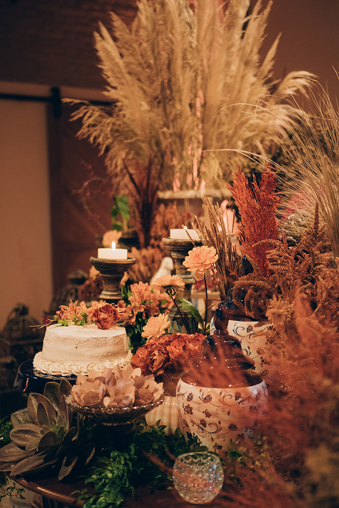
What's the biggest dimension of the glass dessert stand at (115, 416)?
19 cm
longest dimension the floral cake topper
20 cm
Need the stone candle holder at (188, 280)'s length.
25 cm
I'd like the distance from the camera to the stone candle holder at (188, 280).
182 cm
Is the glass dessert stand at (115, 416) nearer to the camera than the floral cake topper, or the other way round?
the glass dessert stand
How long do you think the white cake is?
22 cm
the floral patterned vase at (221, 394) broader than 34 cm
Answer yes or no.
no
